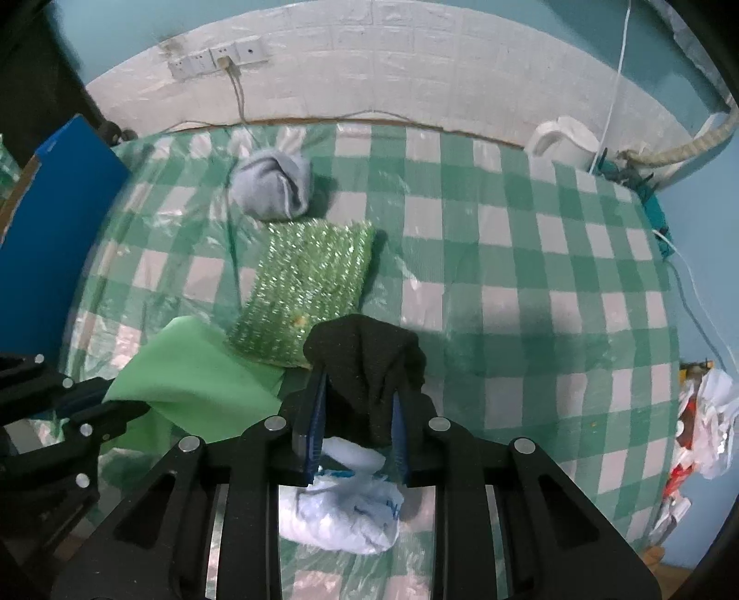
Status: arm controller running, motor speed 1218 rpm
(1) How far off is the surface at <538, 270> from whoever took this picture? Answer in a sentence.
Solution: It's 0.192 meters away.
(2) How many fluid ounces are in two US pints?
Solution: 32 US fluid ounces
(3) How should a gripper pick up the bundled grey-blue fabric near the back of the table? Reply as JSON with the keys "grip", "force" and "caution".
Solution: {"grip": "pinch the bundle around its middle from above", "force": "light to moderate", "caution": "avoid catching the table covering underneath"}
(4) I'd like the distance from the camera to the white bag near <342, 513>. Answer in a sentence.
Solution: I'd estimate 0.106 meters.
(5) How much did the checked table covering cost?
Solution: The photo can't show what the covering cost, so I can't tell.
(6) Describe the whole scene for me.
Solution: A robot gripper is holding a dark piece of fabric over a table with a checked covering. Several other soft items lie on the table, and there are power sockets on the wall behind it. A blue box stands at the left, and some plastic packaging is at the right.
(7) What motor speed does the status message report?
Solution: 1218 rpm
